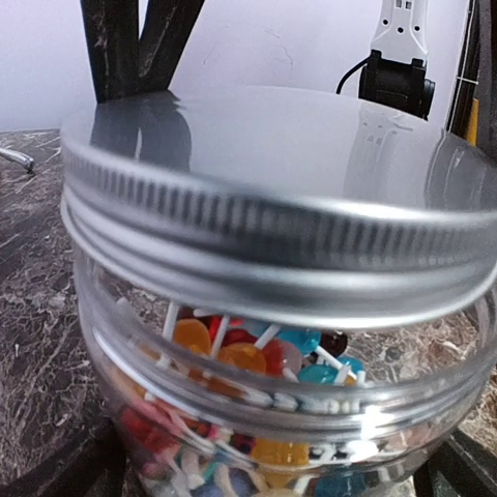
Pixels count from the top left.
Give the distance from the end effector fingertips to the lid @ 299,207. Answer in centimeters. 8.5
